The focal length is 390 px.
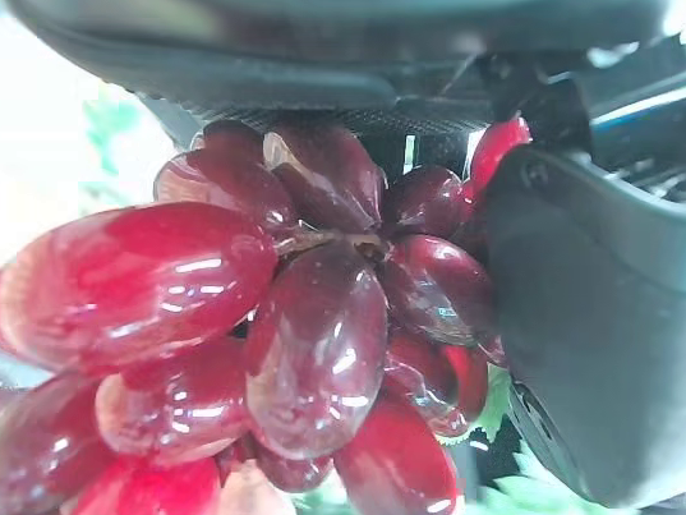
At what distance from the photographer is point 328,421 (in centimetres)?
6.3

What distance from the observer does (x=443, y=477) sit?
0.073m

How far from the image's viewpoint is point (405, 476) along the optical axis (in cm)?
7.1

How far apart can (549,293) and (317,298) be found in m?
0.037

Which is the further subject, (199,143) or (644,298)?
(199,143)

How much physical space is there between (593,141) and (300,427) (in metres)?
0.059

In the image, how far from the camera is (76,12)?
0.047 metres

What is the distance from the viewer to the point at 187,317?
0.194ft

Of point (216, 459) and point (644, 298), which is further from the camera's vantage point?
point (216, 459)

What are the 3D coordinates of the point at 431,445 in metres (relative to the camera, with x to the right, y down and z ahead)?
(0.017, 0.036, 0.076)

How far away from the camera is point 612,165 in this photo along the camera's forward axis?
0.051m

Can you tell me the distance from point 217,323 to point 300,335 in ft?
0.045

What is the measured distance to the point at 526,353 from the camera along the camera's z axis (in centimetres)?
7.4

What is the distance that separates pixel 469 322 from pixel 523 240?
2.1 centimetres

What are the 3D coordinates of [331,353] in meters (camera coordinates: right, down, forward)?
(-0.002, 0.015, 0.062)

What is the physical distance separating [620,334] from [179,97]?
0.074 m

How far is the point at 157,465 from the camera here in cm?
6.3

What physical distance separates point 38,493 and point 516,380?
8.7 cm

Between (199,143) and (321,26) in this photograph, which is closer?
(321,26)

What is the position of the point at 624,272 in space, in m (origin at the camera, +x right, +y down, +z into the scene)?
(0.036, 0.002, 0.050)

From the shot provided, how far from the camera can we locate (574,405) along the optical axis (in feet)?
0.224
